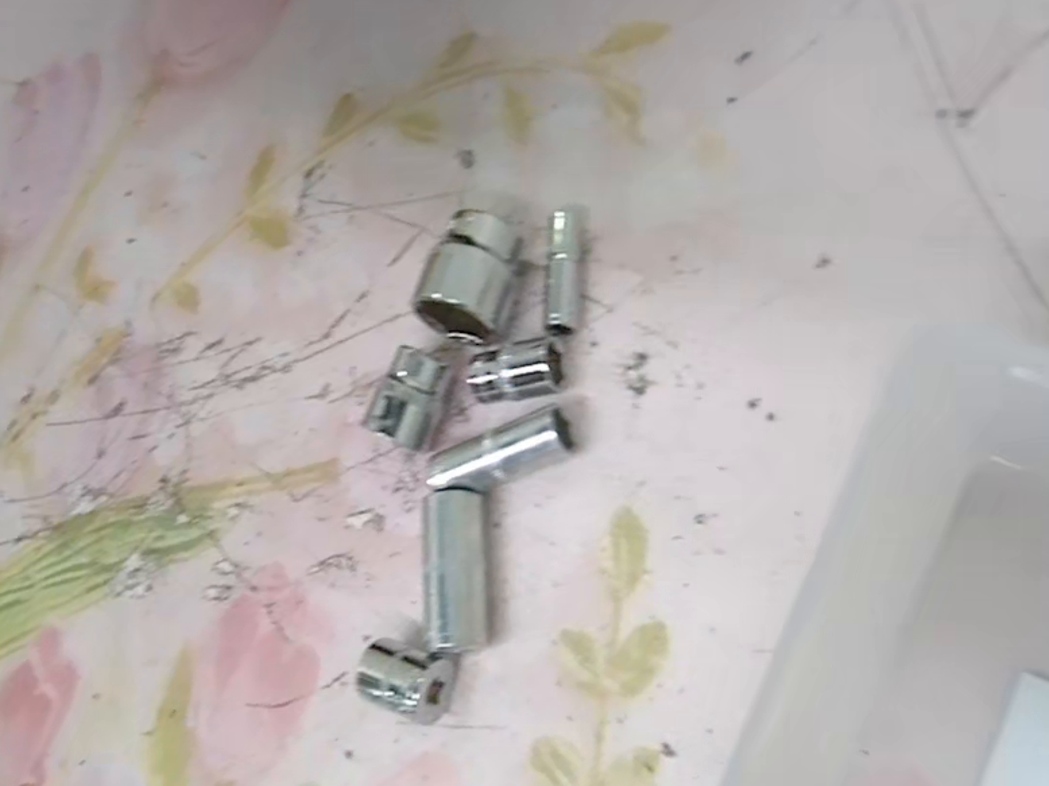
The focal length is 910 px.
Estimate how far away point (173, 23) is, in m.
0.44
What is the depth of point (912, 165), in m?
0.26
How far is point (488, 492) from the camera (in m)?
0.30
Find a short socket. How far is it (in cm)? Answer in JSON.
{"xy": [535, 441], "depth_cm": 28.0}
